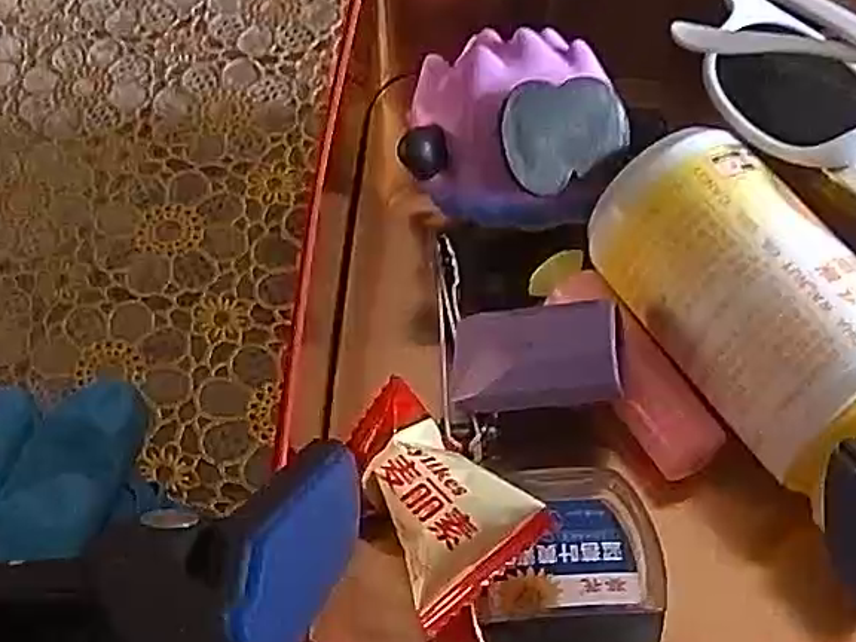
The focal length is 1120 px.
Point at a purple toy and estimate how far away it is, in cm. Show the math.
Location: (517, 121)
Edge pixels: (409, 115), (628, 139)
Apparent span = sqrt((628 - 409)^2 + (139 - 115)^2) = 220 px
Real span ≈ 5.1 cm
Distance from the camera = focal length * real span / apparent span = 1120 * 5.1 / 220 = 26.0 cm
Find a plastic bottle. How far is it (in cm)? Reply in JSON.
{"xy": [757, 302], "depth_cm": 22.6}
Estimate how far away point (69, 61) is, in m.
0.33
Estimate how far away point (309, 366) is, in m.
0.21
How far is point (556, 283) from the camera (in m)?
0.26
